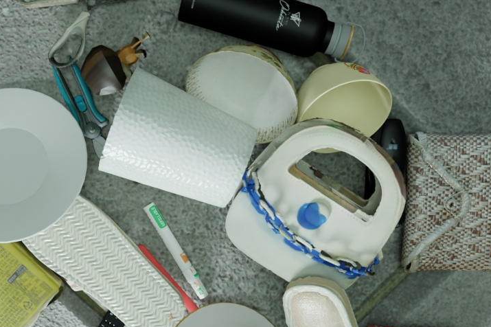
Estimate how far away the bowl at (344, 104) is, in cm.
78.0
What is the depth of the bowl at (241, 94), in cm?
77.4
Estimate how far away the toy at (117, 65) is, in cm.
79.0
